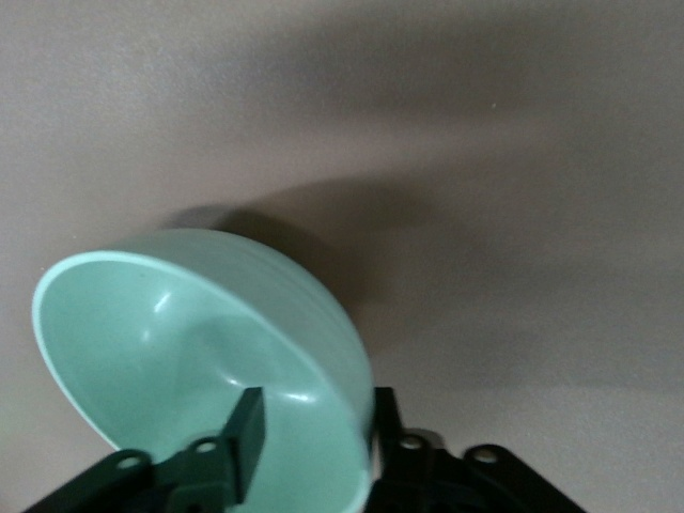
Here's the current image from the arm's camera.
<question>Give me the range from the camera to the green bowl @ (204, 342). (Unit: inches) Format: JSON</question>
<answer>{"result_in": 7.8}</answer>
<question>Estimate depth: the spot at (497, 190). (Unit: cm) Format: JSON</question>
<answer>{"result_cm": 12.5}</answer>
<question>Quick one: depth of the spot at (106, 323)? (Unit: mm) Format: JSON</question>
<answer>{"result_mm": 174}</answer>
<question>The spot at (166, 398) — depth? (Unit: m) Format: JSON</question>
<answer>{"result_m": 0.198}</answer>
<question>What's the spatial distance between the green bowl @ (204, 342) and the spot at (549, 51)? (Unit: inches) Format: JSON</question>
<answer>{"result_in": 7.0}</answer>
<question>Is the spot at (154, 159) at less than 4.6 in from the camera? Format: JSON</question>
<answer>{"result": false}</answer>
